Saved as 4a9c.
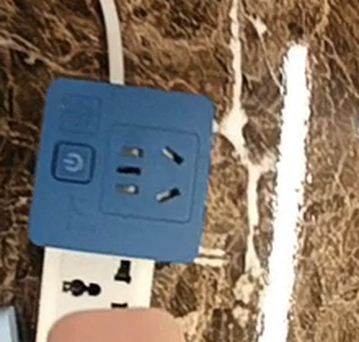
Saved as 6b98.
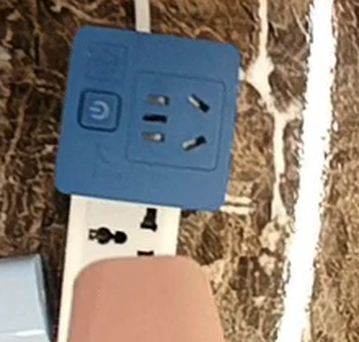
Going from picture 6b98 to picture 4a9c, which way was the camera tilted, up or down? up
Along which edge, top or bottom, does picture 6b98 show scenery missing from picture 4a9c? bottom
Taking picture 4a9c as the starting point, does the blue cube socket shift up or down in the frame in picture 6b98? up
